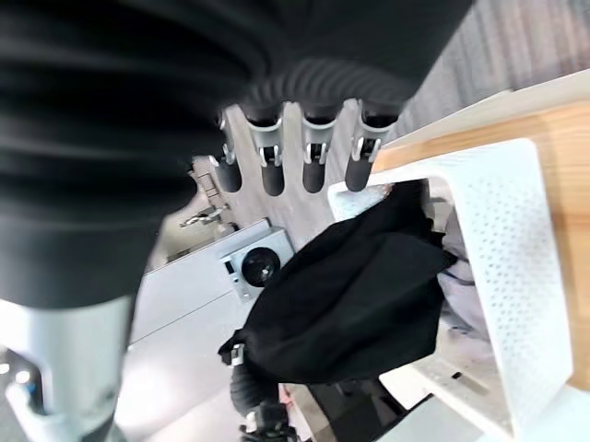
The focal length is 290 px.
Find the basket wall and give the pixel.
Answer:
(498, 239)

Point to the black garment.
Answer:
(350,295)

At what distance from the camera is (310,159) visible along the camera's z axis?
0.19 m

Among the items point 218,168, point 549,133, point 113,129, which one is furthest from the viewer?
point 549,133

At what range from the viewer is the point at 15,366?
0.09 m

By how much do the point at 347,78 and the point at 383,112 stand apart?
0.05m

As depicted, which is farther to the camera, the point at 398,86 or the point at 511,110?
the point at 511,110

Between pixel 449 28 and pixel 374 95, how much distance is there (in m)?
0.02

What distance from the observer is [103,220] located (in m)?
0.06

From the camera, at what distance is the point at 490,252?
33.3 cm

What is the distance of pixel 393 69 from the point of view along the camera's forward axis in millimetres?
75

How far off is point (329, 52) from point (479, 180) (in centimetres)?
32.8

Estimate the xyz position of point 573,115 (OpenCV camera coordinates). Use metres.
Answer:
(0.310, -0.127, 0.304)

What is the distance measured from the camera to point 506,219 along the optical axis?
0.34m

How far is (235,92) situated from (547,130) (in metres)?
0.42

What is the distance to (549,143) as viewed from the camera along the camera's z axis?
1.098ft

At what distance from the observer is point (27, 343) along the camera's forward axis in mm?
81

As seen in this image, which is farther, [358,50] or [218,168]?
[218,168]

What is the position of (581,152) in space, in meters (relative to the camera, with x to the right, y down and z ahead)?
(0.325, -0.090, 0.311)
